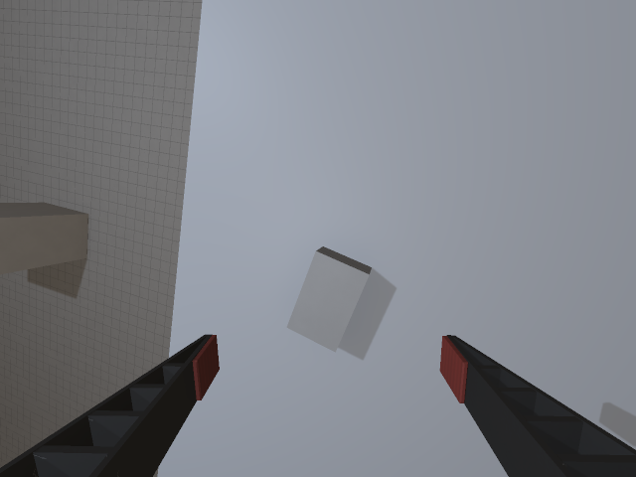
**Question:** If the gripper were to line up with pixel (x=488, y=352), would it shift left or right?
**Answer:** right

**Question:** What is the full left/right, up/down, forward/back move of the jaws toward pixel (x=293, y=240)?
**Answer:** left 3.7 cm, up 1.5 cm, forward 18.5 cm

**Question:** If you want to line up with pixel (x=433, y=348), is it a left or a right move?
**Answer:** right

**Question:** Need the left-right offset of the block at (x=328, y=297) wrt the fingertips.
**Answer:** right 0.1 cm

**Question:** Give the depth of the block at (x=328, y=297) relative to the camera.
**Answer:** 27.5 cm

